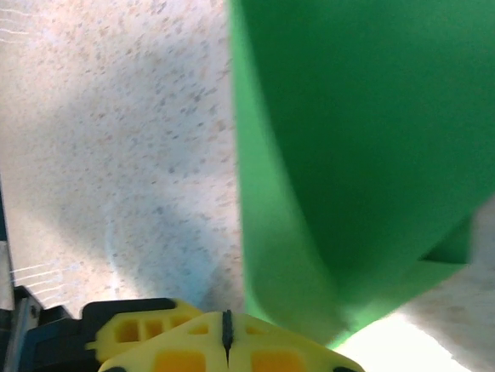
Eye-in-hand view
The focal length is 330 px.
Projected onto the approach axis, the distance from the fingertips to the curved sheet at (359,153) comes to 2 cm.
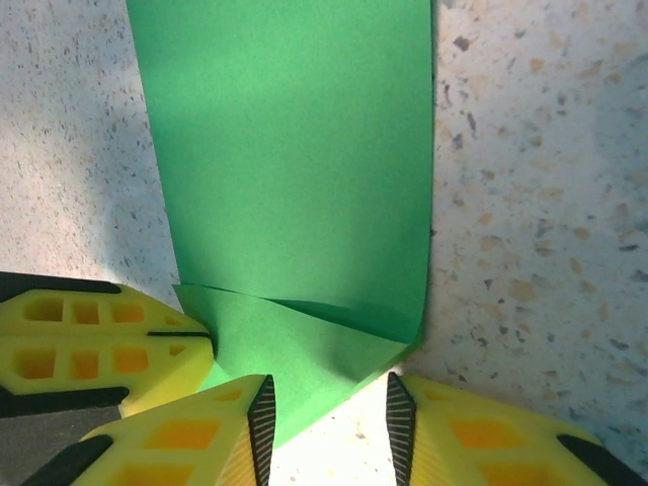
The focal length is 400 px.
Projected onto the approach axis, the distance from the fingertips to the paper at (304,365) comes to 2 cm.
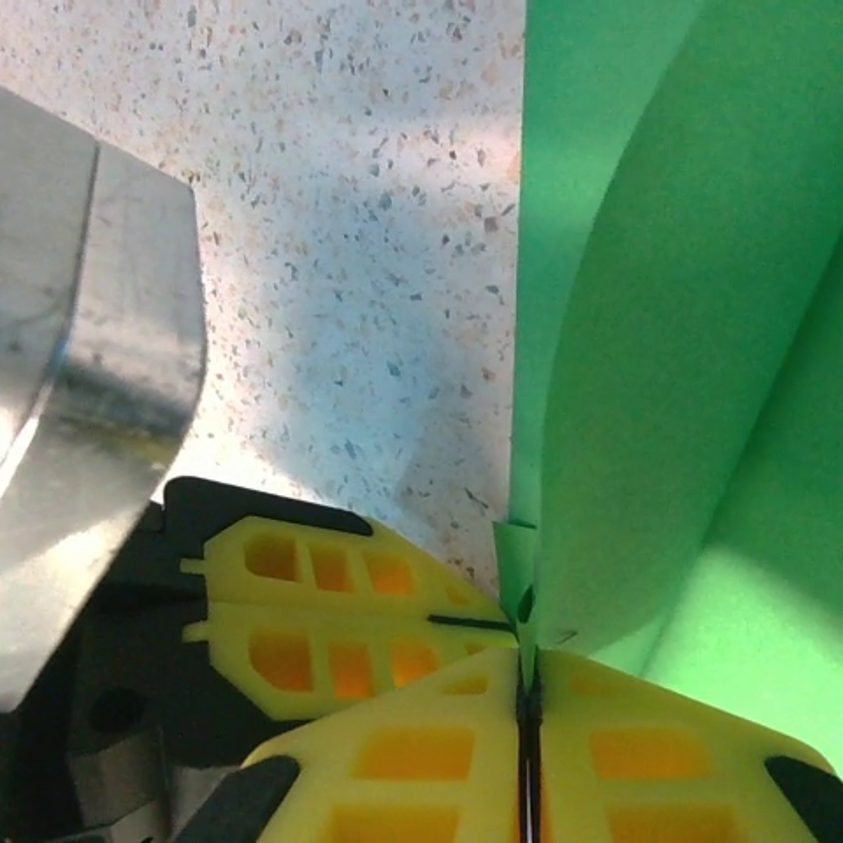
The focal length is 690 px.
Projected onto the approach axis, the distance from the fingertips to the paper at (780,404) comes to 2 cm.
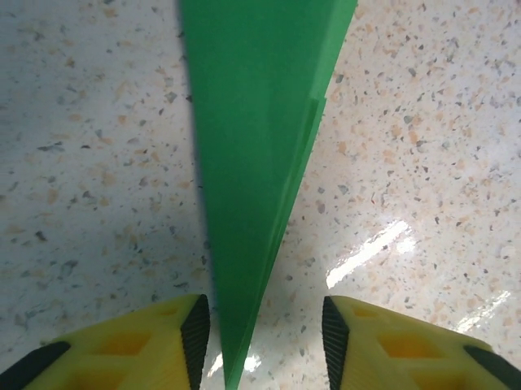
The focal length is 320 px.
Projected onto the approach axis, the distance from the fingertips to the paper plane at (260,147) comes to 3 cm.
